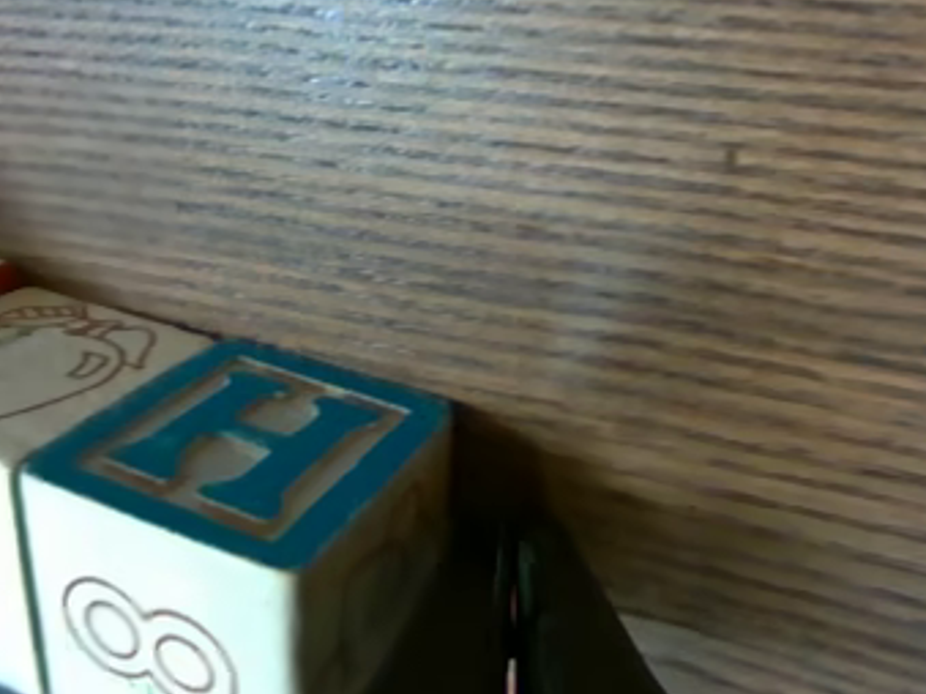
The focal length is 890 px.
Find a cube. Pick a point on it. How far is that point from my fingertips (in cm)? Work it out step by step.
Where the fingertips would meet: pixel (514, 547), depth ≈ 9.5 cm
Cube: pixel (236, 501), depth ≈ 7.7 cm
Ahead = object depth − fingertip depth = 7.7 − 9.5 = -1.8 cm
Right of the fingertips ≈ -2.4 cm
Down from the fingertips ≈ -1.1 cm
Straight-line distance = √(ahead² + right² + down²) = √((-1.8)² + (-2.4)² + (-1.1)²) = 3.2 cm
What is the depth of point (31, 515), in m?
0.079
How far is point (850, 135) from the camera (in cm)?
7.2
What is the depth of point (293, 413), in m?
0.090
